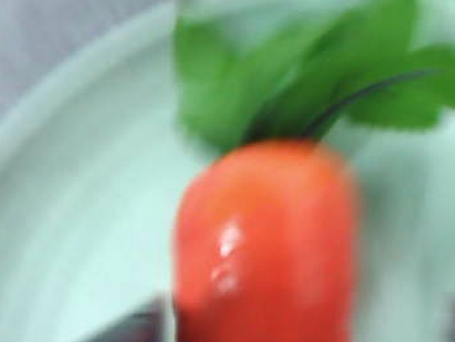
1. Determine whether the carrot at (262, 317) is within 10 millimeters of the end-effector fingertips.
nope
